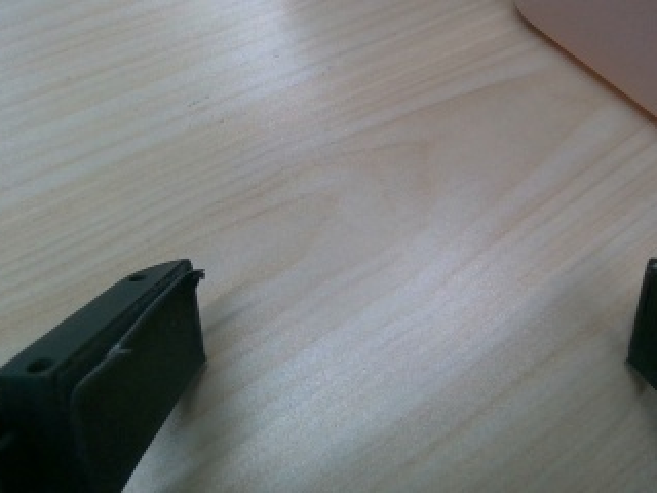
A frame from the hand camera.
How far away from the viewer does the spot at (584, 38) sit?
12.3 cm
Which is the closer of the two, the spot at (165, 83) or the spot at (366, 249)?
the spot at (366, 249)
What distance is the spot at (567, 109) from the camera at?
12.5 cm
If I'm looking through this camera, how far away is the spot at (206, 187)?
12.1 cm
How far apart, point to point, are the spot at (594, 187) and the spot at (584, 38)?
4.7 cm
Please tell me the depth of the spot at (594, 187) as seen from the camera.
11.2 cm
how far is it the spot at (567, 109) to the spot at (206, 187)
10.5 cm
